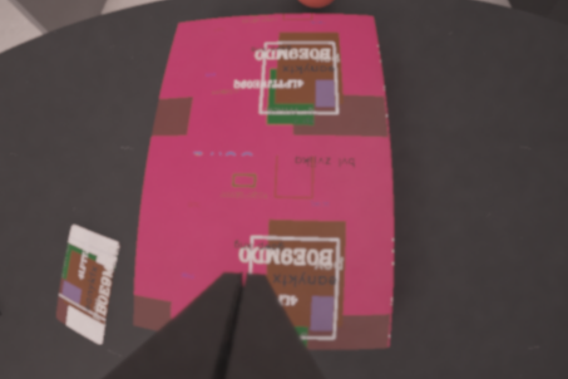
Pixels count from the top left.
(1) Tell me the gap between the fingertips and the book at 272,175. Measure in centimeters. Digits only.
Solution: 9.7
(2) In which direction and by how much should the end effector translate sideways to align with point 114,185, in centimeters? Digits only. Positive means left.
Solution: 12.0
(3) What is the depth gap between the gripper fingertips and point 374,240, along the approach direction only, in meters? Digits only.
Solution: 0.073
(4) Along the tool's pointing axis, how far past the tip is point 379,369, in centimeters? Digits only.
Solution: 5.2
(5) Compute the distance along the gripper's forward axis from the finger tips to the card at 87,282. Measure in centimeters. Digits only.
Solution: 9.0
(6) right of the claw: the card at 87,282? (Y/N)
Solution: N.
